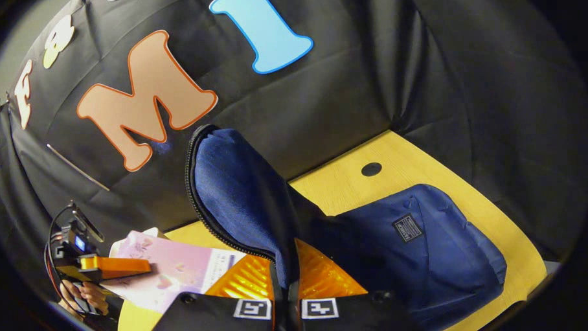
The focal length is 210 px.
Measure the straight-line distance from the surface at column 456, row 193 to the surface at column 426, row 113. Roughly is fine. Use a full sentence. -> In the real scene, the surface at column 456, row 193 and the surface at column 426, row 113 are separated by 0.33 meters, point to point.
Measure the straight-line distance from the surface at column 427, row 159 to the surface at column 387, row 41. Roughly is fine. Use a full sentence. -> In the real scene, the surface at column 427, row 159 and the surface at column 387, row 41 are separated by 0.35 meters, point to point.
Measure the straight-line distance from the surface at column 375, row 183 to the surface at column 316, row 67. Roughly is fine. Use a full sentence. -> In the real scene, the surface at column 375, row 183 and the surface at column 316, row 67 are separated by 0.33 meters, point to point.
